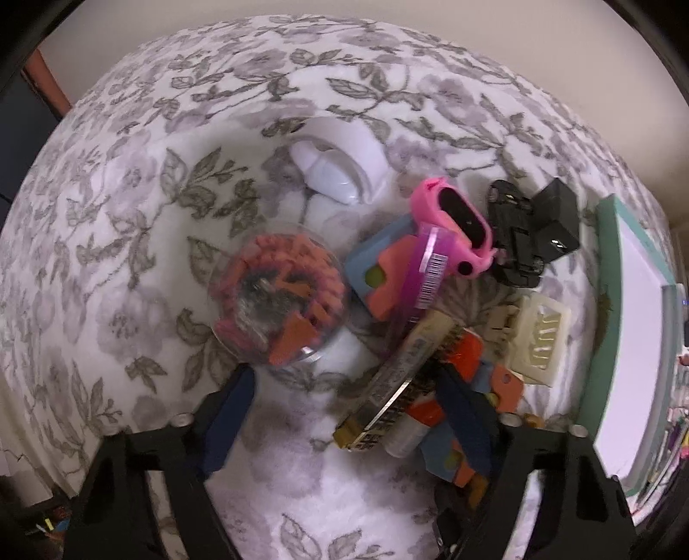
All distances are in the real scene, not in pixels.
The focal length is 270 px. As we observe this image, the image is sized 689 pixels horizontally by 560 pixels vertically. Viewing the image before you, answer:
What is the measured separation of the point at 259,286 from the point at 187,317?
6.2 centimetres

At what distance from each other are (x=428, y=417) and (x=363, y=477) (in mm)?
53

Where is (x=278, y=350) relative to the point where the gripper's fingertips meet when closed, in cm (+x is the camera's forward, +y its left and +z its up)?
(-1.9, 2.8, 1.1)

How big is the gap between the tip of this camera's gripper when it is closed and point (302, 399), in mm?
30

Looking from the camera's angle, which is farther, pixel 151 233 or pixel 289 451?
pixel 151 233

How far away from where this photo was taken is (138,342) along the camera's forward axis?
13.3 centimetres

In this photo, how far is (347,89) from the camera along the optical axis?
0.587 ft

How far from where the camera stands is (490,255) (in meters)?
0.131

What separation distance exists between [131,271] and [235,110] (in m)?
0.157

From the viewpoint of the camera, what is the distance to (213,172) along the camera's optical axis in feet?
0.519

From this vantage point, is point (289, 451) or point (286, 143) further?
point (286, 143)

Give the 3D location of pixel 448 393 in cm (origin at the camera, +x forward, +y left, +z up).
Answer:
(9.7, -4.3, -4.0)

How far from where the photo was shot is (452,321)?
0.375ft

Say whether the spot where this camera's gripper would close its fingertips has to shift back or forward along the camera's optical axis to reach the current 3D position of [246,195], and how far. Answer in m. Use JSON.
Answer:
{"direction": "forward", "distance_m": 0.025}

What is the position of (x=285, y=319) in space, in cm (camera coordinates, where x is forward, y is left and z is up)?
(11.3, 2.5, -1.0)

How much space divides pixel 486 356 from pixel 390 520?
0.118 metres

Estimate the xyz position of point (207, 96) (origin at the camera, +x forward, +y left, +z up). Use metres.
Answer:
(0.178, 0.133, 0.195)

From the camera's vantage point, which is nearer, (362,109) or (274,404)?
(274,404)

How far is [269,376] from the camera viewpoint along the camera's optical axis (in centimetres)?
13.4

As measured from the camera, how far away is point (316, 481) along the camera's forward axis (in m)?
0.123

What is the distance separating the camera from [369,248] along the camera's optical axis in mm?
132

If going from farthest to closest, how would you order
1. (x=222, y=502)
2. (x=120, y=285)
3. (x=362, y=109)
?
(x=362, y=109)
(x=120, y=285)
(x=222, y=502)

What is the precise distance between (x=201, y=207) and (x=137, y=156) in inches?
4.13

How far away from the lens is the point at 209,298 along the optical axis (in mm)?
141

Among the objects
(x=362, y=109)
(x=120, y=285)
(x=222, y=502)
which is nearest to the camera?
(x=222, y=502)

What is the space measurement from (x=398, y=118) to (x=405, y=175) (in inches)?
2.35

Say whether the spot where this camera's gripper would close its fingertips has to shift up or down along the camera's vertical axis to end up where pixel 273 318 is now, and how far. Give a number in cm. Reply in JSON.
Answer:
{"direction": "up", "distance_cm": 2.5}
